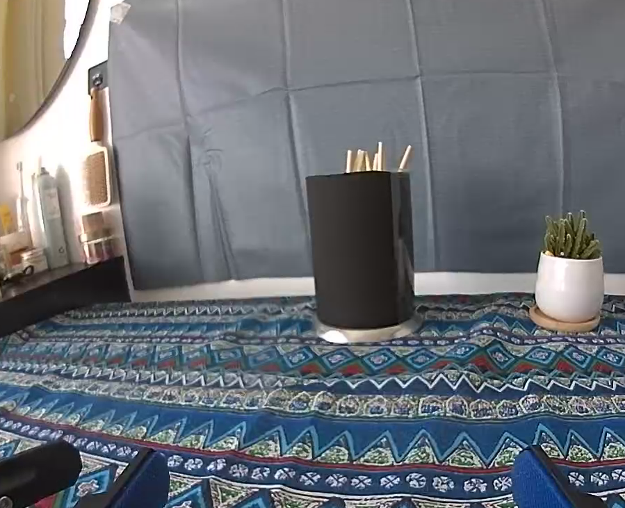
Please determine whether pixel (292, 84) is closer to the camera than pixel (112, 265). Yes.
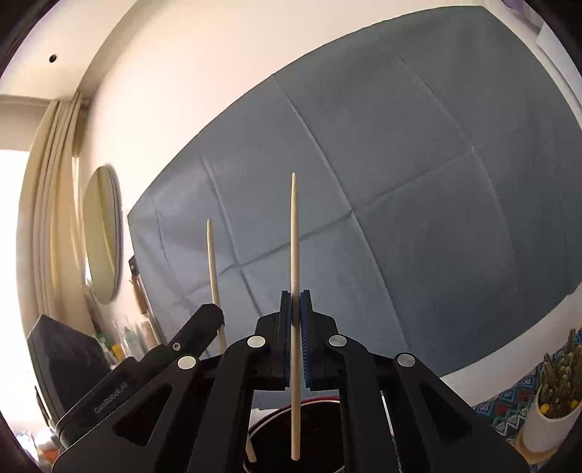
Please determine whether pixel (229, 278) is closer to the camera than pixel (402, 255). No.
